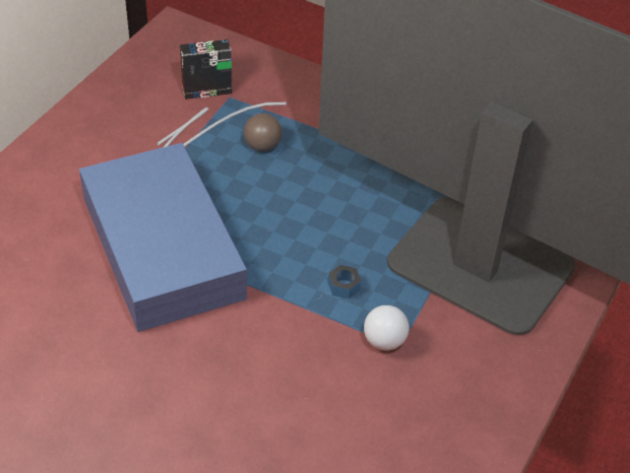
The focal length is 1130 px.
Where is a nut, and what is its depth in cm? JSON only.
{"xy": [344, 288], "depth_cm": 149.0}
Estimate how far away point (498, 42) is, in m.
1.299
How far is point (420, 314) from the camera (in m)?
1.491
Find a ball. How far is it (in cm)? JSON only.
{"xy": [386, 327], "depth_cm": 140.9}
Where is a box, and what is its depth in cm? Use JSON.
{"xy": [206, 69], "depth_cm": 173.6}
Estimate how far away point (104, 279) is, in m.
1.513
